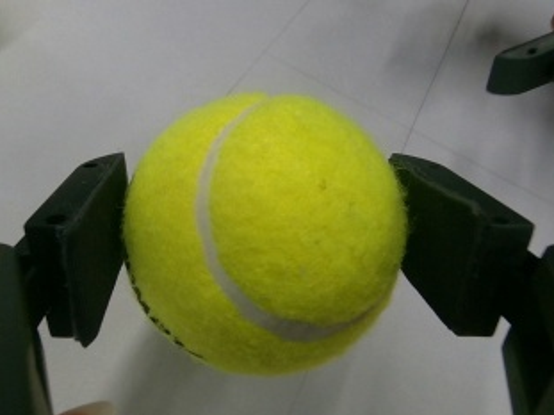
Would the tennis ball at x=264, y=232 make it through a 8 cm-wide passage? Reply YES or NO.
YES

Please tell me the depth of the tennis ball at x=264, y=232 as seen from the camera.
6.0 cm

